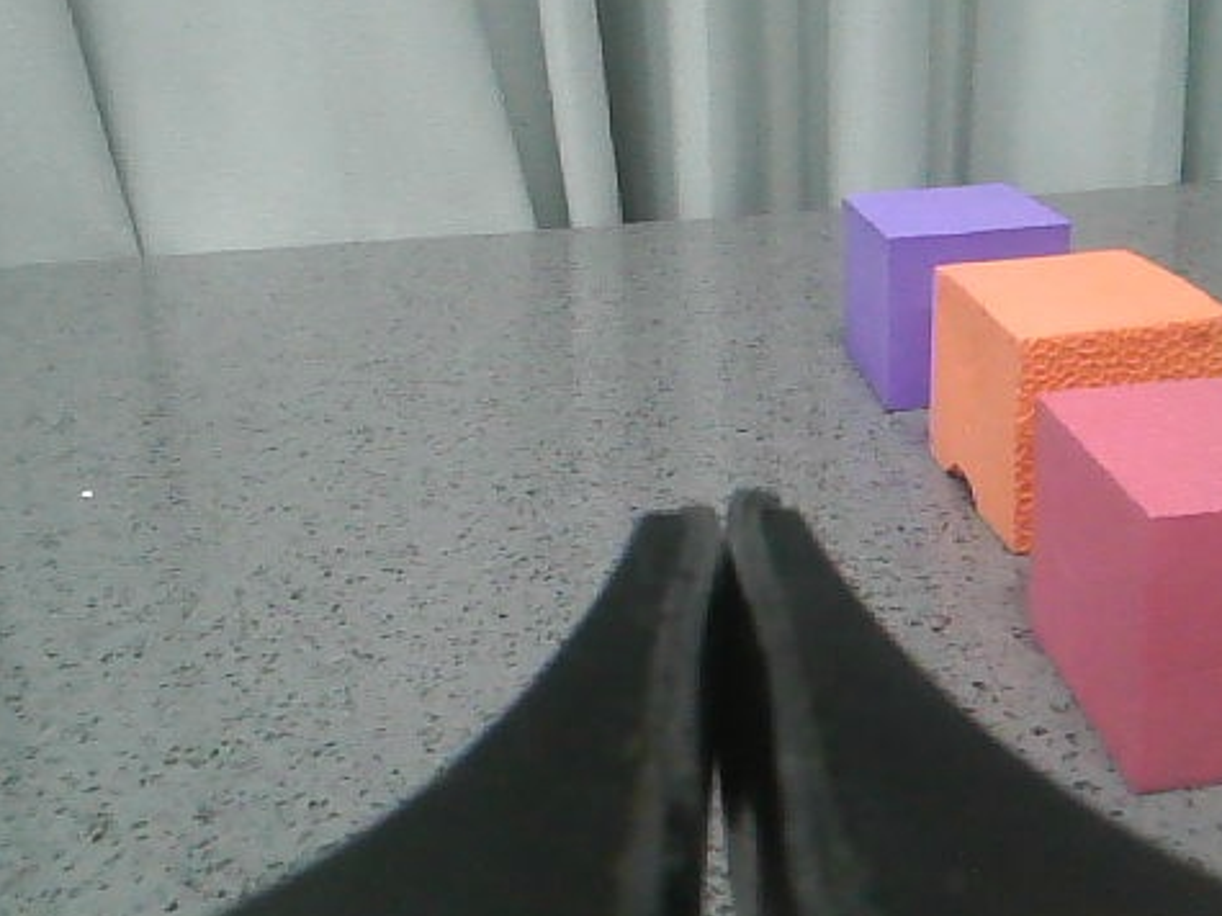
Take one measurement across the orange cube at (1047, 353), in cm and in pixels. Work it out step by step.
Actual size: about 8.3 cm
Edge pixels: (934, 451), (1155, 262)
Apparent size = sqrt((1155 - 934)^2 + (451 - 262)^2) = 291 px
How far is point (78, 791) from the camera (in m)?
0.26
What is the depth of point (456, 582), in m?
0.33
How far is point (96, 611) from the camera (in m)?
0.32
